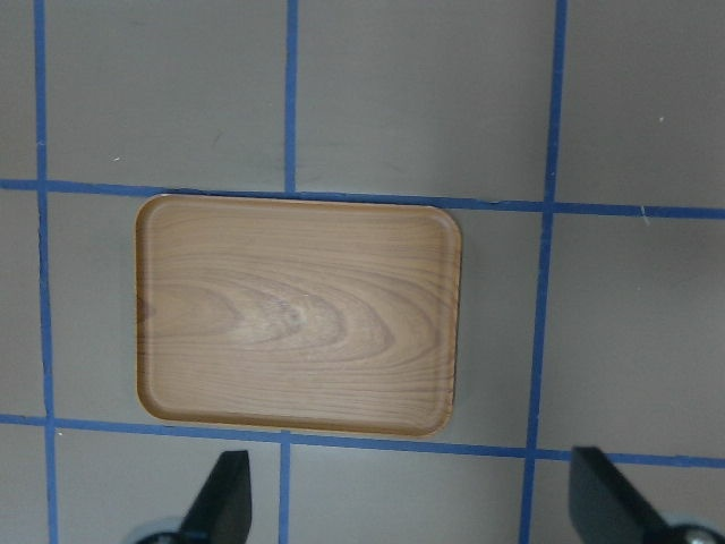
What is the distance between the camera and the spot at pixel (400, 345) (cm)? 50.8
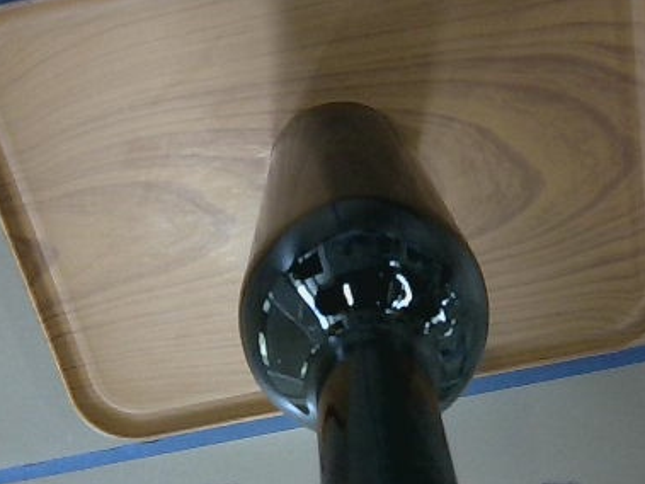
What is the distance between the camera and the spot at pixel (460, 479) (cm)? 44.0
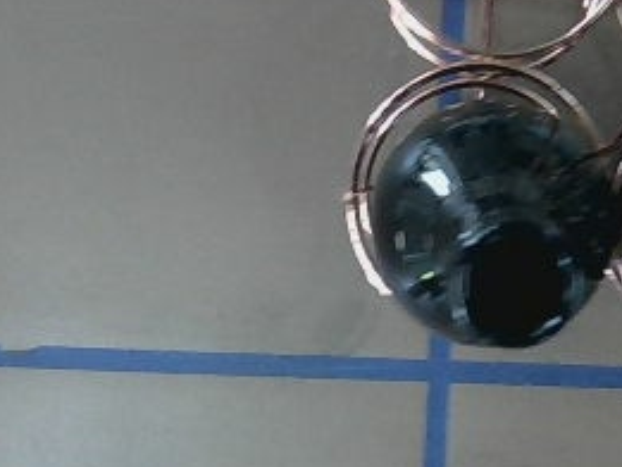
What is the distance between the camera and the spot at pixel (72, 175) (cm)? 48.9
